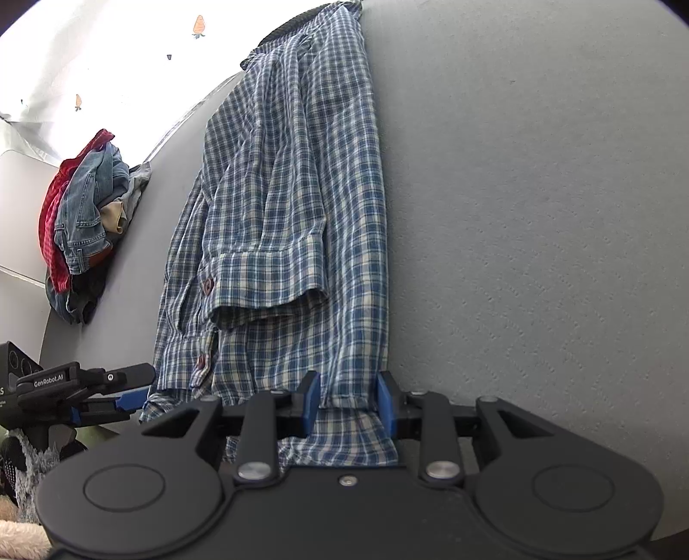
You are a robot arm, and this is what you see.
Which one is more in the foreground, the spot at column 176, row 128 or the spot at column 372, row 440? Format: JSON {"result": "spot at column 372, row 440"}
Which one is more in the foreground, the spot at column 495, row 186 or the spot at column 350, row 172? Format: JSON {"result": "spot at column 495, row 186"}
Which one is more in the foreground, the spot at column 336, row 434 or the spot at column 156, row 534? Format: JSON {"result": "spot at column 156, row 534"}
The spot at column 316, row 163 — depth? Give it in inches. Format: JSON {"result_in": 9.7}
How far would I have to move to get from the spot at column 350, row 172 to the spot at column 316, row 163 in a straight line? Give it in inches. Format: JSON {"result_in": 1.8}
